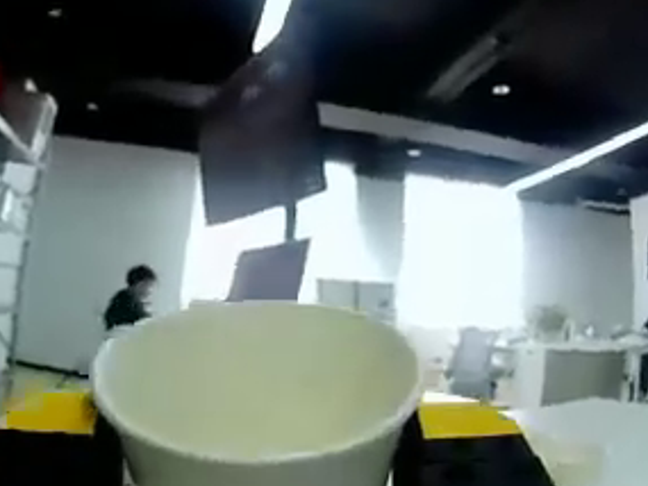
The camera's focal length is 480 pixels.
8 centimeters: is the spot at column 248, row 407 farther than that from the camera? Yes
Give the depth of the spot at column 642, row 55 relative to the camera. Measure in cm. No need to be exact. 299 centimeters
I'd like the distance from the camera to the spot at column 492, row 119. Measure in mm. 4350 millimeters
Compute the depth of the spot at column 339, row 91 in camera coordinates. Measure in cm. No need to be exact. 407 centimeters
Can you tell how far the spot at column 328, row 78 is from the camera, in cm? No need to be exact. 391 centimeters
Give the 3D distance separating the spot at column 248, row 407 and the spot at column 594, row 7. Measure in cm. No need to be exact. 347 centimeters
